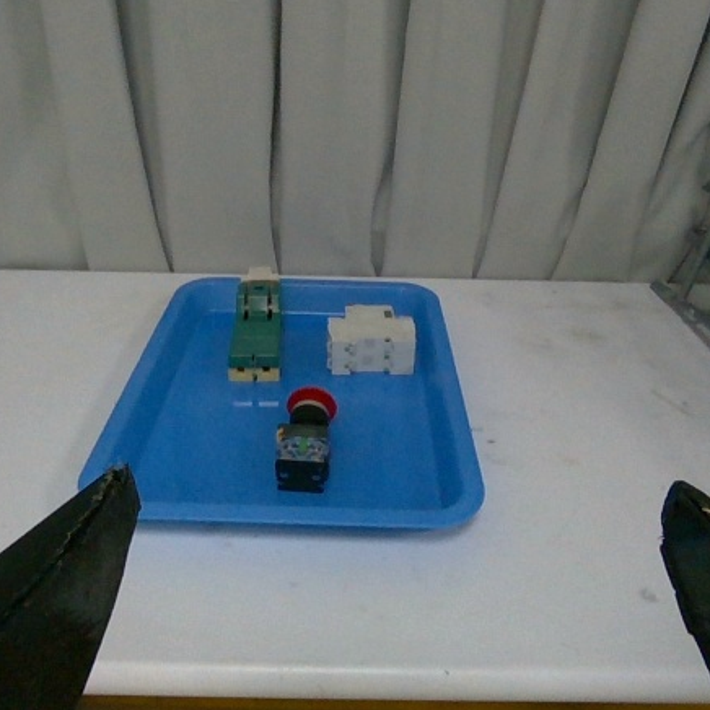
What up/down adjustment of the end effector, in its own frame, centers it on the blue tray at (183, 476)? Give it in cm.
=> You'd move 25.5 centimeters down.
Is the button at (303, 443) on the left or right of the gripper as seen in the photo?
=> My answer: left.
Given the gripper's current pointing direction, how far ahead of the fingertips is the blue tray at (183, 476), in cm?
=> About 28.4 centimeters.
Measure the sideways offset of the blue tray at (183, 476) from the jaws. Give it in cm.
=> Roughly 11.6 centimeters to the left.
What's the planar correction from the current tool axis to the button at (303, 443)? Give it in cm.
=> Shift 2.7 centimeters to the left and 22.6 centimeters down.
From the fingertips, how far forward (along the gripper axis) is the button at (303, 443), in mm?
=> 285 millimeters from the fingertips.
